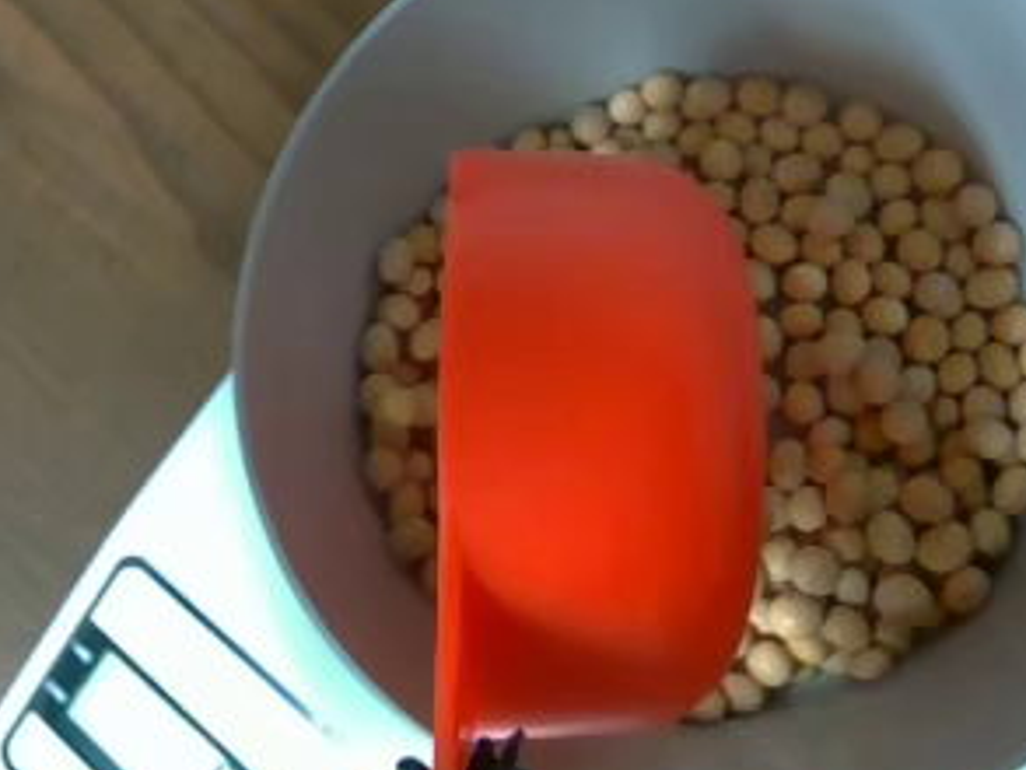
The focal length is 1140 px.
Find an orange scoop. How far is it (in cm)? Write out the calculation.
Location: (600, 334)
Endpoints: (437, 510), (759, 516)
Span in the image = sqrt((759 - 437)^2 + (516 - 510)^2) = 322 px
True span: about 2.9 cm
Depth = focal length * true span / span in the image = 1140 * 2.9 / 322 = 10.3 cm
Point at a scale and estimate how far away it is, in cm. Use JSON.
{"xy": [190, 747], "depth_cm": 21.8}
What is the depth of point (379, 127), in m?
0.161
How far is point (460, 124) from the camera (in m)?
0.171
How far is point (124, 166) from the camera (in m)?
0.256
